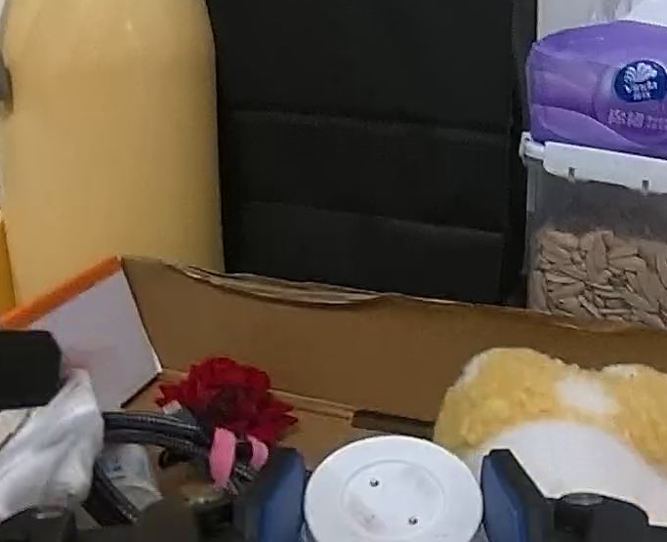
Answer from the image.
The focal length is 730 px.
<question>Please give distance of the spot at (291,89) from the white disc-footed stand at (393,518). Answer in inches.</question>
<answer>15 inches</answer>
<question>the plush toy at (588,410) vs the white disc-footed stand at (393,518), which is further away</question>
<answer>the plush toy</answer>
<question>Of the spot at (318,109) and the spot at (629,509), which sits deeper in the scene?</question>
<answer>the spot at (318,109)</answer>
<question>Can you tell if the spot at (253,14) is closer to the camera than the spot at (187,158)? Answer yes or no.</question>
<answer>no</answer>
